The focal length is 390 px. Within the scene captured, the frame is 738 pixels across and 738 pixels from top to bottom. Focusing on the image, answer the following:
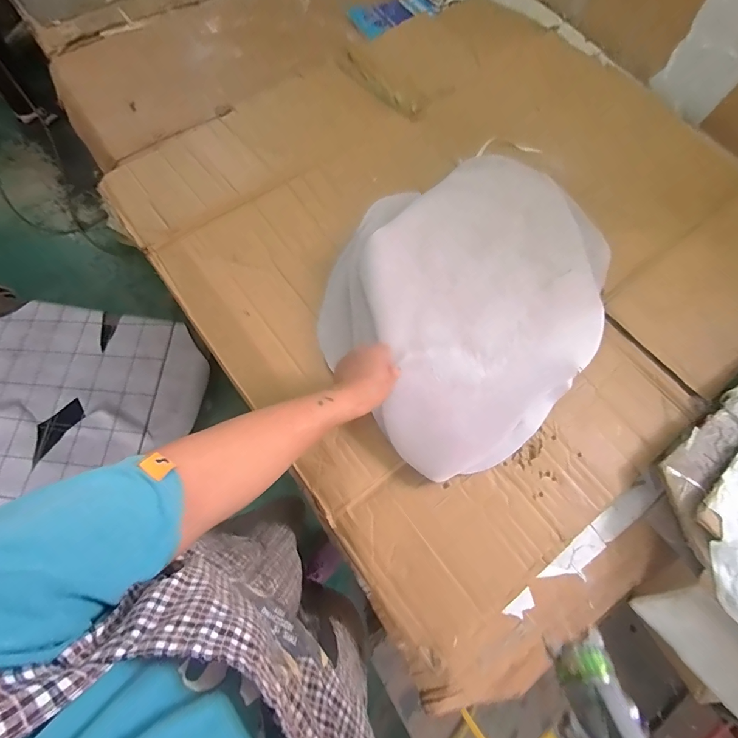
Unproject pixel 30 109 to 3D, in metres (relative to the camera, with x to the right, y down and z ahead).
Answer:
(-1.306, -1.003, 1.491)

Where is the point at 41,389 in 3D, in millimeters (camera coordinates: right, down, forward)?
(-919, 57, 1083)

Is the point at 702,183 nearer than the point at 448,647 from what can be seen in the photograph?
No

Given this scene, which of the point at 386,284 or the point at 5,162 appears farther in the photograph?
the point at 5,162

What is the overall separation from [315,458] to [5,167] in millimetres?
1883

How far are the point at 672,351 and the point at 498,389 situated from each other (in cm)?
35.7

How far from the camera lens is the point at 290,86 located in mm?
860

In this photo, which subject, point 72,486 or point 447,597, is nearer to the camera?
point 72,486

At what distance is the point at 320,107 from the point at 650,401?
2.835 feet

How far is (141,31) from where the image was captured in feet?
2.916

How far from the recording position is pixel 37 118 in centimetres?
152.3

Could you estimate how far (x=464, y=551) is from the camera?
0.544 metres

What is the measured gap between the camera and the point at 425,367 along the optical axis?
1.828ft

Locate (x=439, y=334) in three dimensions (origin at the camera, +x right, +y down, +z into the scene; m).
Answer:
(0.105, -0.051, 0.575)

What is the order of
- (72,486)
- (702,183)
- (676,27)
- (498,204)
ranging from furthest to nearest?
(676,27)
(702,183)
(498,204)
(72,486)

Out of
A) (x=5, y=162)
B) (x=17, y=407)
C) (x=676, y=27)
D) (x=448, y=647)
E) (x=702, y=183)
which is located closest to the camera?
(x=448, y=647)

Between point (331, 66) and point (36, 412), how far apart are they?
120.0 cm

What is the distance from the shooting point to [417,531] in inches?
21.90

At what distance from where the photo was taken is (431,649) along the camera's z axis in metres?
0.511

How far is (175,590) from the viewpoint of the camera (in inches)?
9.37

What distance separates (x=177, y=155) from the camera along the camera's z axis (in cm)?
78.3

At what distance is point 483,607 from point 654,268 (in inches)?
25.18

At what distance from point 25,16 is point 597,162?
51.44 inches
